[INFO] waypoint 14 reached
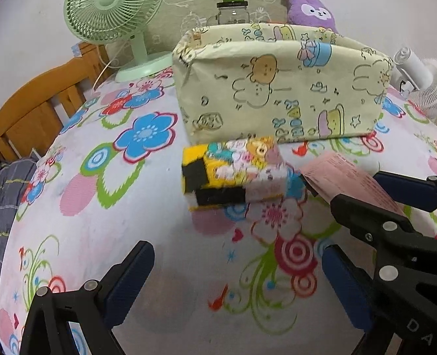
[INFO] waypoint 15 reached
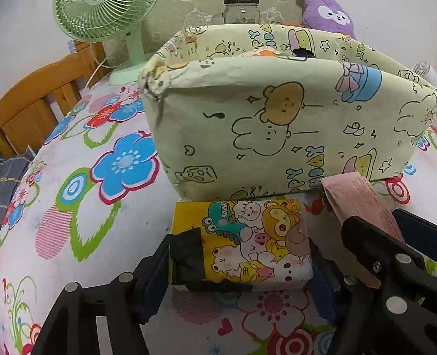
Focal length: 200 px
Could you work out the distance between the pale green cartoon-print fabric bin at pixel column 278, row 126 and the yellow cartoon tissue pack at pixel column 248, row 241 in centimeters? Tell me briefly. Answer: Around 5.8 cm, point to point.
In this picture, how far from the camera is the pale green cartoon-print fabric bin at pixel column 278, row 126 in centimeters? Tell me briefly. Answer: 8.9 cm from the camera.
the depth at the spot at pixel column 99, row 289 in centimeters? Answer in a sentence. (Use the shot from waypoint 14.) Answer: I'd say 6.5 cm.
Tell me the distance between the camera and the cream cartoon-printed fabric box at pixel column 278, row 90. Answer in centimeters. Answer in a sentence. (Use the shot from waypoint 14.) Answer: It's 13.8 cm away.
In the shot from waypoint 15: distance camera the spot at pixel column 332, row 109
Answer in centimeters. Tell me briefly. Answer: Somewhere near 8.1 cm.
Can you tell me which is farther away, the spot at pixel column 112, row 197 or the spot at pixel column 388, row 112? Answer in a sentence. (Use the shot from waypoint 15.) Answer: I think the spot at pixel column 112, row 197.
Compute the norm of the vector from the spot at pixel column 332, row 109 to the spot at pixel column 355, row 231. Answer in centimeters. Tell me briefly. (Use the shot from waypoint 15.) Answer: Close to 6.1 cm.
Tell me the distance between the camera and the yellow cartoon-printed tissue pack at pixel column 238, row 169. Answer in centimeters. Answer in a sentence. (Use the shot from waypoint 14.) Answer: I'd say 13.8 cm.
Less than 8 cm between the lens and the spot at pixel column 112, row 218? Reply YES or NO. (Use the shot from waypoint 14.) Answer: NO
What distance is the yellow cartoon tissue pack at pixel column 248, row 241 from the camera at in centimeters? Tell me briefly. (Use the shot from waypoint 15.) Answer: Maybe 9.8 cm.
